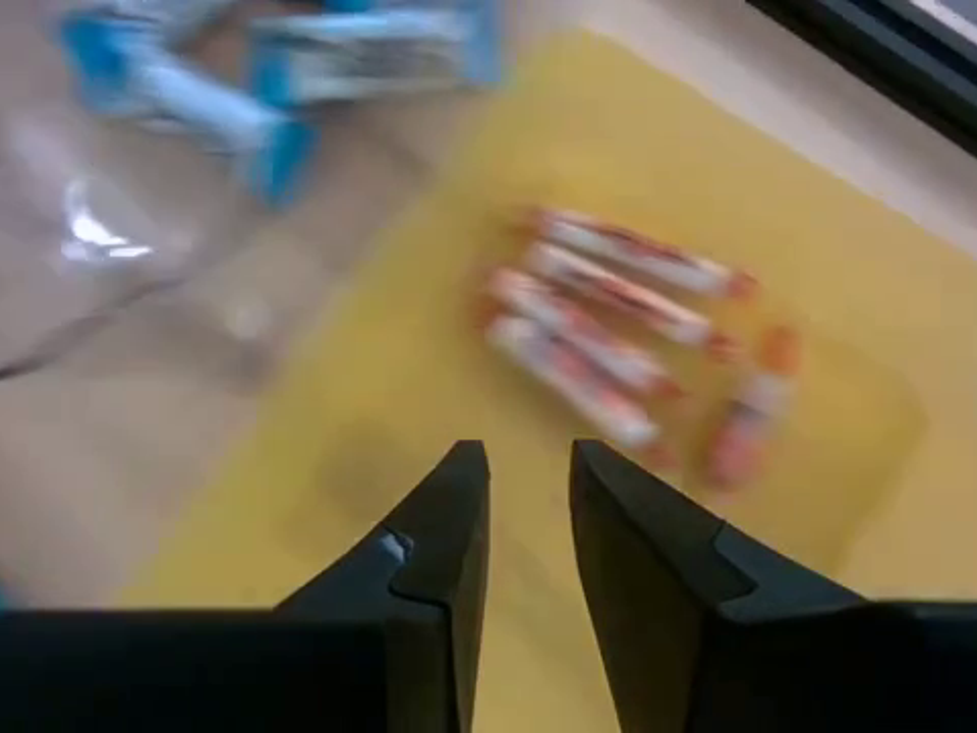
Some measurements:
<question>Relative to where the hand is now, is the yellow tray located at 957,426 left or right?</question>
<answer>Hmm, right.</answer>
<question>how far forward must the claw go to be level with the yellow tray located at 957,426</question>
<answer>Still 10.5 cm.</answer>
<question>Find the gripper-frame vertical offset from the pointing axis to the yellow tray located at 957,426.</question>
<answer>It's 4.2 cm down.</answer>
